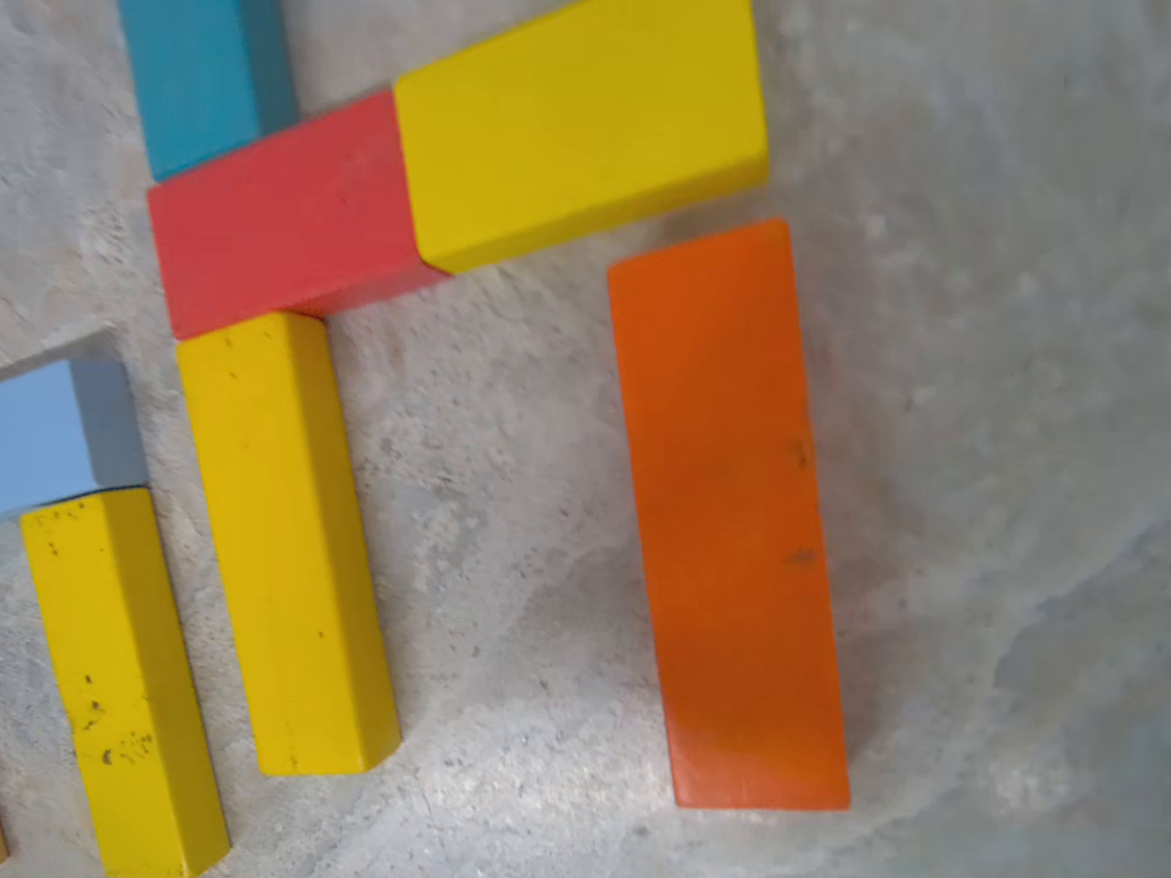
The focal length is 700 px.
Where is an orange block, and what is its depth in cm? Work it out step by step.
Pixel: (729, 512)
Endpoints: (640, 535), (820, 513)
Span in pixels = √((820 − 640)² + (535 − 513)²) = 181 px
Physical span ≈ 2.9 cm
Depth = focal length × physical span / span in pixels = 700 × 2.9 / 181 = 11.2 cm
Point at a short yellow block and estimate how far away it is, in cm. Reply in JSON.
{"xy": [582, 103], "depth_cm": 11.6}
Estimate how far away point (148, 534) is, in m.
0.175
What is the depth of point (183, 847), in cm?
17.2
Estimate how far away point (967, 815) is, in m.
0.123
